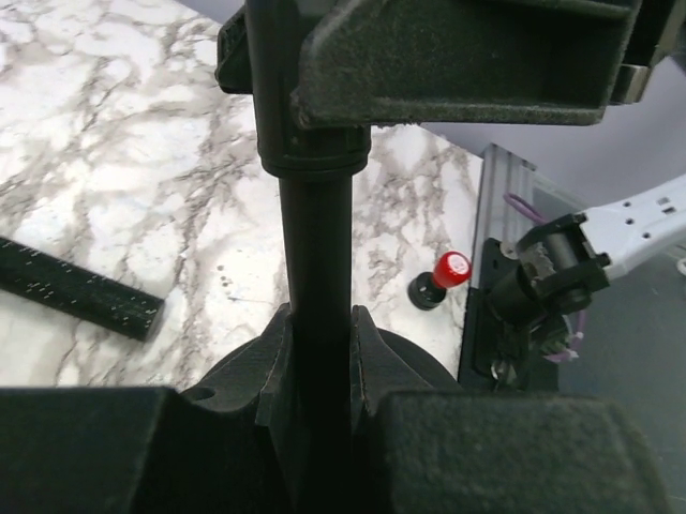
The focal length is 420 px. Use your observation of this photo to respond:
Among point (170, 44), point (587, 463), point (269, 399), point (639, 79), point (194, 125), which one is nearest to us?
point (587, 463)

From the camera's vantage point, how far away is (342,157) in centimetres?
8.8

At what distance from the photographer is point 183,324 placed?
0.377m

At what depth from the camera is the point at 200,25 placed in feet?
1.960

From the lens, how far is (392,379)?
0.083 meters

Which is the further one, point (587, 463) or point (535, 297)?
point (535, 297)

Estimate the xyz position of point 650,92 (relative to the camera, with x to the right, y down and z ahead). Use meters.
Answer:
(0.410, -0.229, 0.562)

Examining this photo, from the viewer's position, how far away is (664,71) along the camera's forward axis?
0.539m

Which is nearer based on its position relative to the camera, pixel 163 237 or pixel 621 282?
pixel 163 237

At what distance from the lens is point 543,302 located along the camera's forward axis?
0.437 m

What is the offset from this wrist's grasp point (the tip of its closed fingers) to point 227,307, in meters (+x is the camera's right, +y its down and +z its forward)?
(-0.107, 0.025, 0.251)

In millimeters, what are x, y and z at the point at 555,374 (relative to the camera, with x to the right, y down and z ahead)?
(250, 134, 497)

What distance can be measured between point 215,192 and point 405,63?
0.417 metres

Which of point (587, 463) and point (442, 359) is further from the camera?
point (442, 359)

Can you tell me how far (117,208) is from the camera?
1.348 feet

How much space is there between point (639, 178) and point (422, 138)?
349 millimetres

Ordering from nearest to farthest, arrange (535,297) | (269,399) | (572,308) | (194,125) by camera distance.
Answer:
(269,399), (572,308), (535,297), (194,125)

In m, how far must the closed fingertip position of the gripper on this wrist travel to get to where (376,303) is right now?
0.317

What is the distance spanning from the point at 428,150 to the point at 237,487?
0.633 m

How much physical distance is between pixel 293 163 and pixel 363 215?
1.436ft

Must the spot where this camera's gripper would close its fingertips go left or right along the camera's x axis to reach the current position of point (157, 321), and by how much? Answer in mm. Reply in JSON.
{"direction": "left", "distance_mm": 154}

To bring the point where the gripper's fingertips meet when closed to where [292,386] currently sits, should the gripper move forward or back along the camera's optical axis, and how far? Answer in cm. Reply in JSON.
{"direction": "back", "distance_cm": 7.0}

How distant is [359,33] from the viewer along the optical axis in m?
0.071

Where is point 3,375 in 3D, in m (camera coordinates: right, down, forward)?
(-0.257, 0.085, 0.311)

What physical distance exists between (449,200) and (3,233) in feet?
1.658

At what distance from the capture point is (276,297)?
42.4cm

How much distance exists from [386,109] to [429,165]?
564 mm
